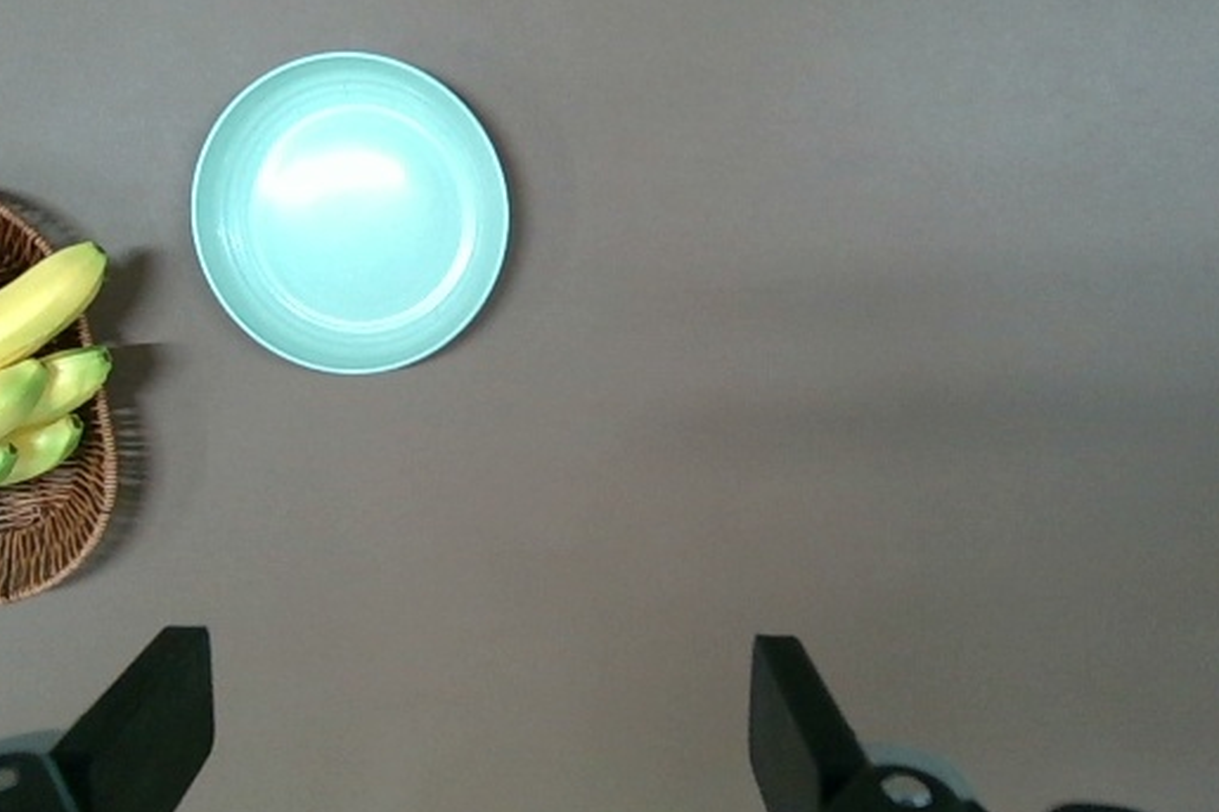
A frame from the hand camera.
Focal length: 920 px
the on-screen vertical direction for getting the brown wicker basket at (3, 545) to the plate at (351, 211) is up
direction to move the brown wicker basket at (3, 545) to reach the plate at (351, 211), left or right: right
